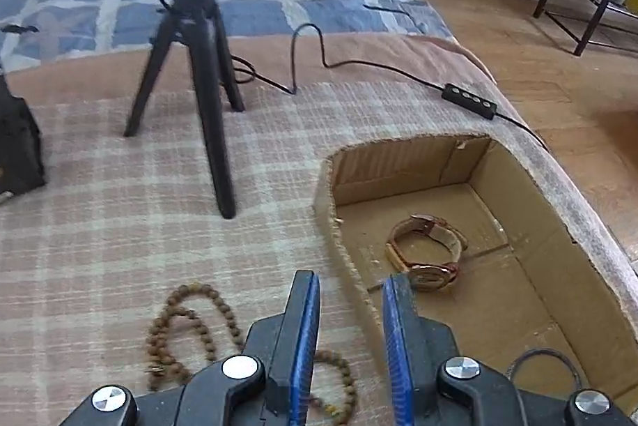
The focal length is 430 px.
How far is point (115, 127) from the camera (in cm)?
37.0
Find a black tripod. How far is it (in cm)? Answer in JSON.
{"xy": [193, 21], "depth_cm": 26.9}
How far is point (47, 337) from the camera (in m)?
0.227
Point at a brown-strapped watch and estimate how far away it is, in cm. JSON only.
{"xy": [425, 276], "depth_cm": 30.3}
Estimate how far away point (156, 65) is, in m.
0.312
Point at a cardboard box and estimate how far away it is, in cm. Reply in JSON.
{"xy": [526, 288], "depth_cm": 33.2}
